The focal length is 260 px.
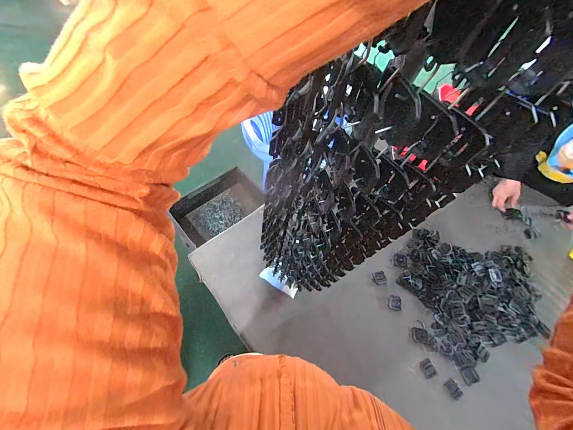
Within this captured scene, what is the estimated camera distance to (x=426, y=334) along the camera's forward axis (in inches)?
30.21

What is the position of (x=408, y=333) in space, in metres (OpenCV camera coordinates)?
(0.360, 0.348, 0.769)

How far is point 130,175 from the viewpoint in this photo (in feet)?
0.390

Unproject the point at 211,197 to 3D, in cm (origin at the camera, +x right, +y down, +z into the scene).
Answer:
(-32.5, -7.8, 113.3)

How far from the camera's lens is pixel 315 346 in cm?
71.5

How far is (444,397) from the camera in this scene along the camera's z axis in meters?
0.693

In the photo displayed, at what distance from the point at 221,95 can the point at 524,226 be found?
1258 mm

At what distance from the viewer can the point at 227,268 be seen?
81.4 centimetres

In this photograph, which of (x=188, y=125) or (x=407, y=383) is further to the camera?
(x=407, y=383)

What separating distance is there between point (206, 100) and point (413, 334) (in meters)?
0.876

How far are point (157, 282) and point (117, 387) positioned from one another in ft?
0.130

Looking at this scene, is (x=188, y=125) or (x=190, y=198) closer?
(x=188, y=125)

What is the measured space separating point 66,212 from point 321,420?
0.205 metres

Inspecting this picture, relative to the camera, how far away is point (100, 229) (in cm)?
10.7

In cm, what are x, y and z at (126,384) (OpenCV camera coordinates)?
(-5.9, 6.2, 9.6)

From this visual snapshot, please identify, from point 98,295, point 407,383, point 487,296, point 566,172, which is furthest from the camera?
point 566,172

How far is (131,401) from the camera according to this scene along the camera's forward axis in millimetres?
96

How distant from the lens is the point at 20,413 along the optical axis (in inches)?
3.14

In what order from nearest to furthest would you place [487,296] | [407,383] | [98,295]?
[98,295] < [407,383] < [487,296]

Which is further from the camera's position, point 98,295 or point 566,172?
point 566,172

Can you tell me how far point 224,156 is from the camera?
1.077 meters

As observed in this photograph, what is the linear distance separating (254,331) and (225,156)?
0.684m
